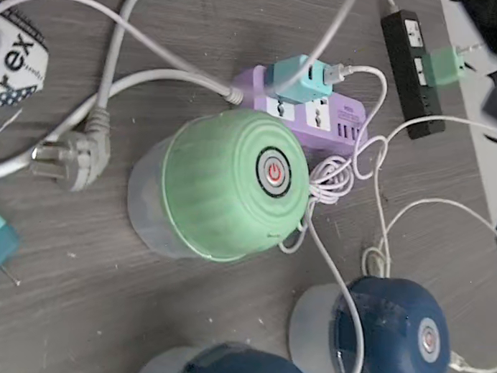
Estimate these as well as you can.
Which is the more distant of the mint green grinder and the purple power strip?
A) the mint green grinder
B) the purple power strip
B
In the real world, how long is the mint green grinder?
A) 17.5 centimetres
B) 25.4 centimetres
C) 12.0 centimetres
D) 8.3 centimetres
C
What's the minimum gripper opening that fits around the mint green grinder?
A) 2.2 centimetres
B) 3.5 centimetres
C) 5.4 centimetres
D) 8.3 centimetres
D
